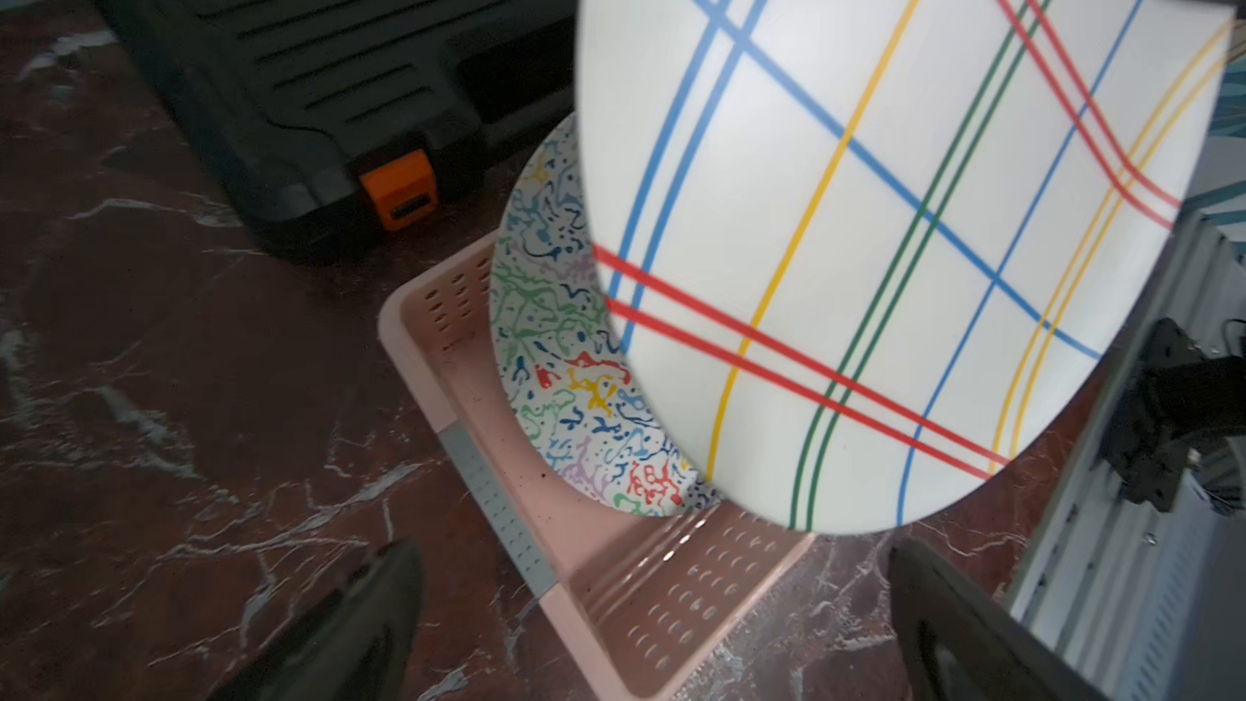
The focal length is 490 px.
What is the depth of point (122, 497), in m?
0.243
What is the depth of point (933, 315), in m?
0.154
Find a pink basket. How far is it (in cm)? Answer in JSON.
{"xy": [646, 588], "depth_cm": 28.9}
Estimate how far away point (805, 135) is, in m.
0.115
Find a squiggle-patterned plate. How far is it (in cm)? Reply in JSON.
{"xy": [588, 422], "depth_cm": 28.2}
